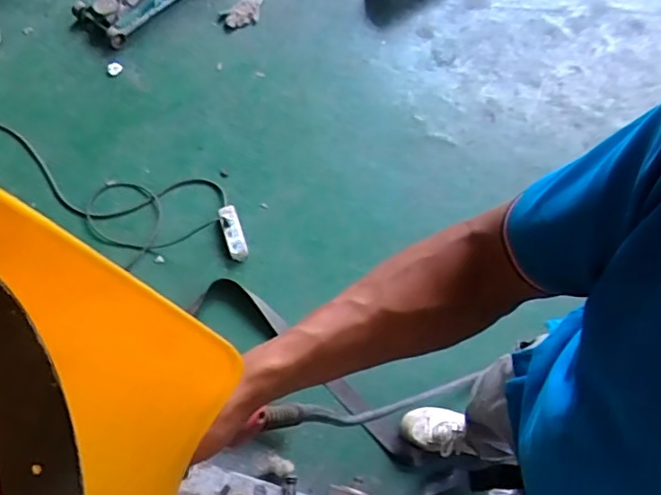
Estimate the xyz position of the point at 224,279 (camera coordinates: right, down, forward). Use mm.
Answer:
(-307, 93, 1582)

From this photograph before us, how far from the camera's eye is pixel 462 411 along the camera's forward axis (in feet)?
4.640

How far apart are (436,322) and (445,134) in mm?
1496

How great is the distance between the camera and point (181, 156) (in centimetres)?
179.9

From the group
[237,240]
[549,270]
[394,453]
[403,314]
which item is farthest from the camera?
[237,240]

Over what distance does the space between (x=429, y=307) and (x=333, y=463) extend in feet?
3.552

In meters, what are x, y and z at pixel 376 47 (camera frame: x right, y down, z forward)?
(0.167, -0.723, 1.965)

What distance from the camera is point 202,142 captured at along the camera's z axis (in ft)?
5.994

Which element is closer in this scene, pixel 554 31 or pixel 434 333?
pixel 434 333

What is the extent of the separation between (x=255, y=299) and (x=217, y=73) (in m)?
0.889

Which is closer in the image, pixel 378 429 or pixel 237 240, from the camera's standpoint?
pixel 378 429

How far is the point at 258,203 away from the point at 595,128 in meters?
1.167

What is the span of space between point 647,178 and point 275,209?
1.475 metres

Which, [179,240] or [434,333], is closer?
[434,333]

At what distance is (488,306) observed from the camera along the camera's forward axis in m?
0.442

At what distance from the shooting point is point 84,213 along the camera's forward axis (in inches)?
68.75

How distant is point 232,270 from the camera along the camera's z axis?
1610mm

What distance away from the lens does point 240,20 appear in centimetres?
216.1

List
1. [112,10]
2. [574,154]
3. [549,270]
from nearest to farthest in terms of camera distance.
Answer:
[549,270] < [574,154] < [112,10]

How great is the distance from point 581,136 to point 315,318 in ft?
5.546

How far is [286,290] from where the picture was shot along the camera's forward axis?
1589mm

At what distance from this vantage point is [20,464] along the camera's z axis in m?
0.172

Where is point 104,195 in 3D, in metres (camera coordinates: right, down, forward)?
(-0.738, -0.172, 1.776)
